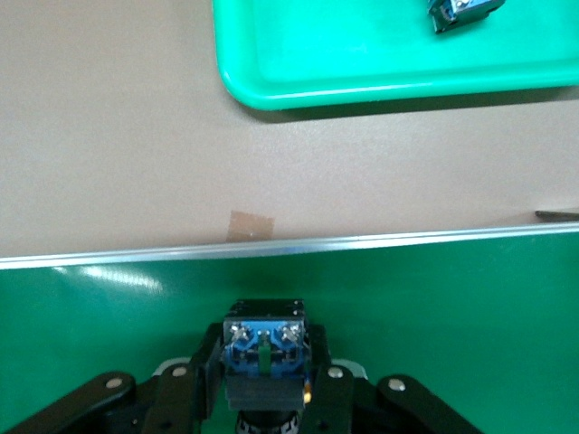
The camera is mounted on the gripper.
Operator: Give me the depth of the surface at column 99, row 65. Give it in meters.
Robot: Depth: 0.227 meters.
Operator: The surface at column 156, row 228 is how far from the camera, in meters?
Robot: About 0.236 meters from the camera.
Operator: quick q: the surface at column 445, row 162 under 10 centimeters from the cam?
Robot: No.
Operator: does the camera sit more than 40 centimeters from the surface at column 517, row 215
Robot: No.
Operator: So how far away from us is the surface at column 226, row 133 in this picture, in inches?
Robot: Roughly 9.0 inches from the viewpoint.
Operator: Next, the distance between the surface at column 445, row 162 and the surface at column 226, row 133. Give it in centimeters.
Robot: Estimated: 14.3 centimeters.
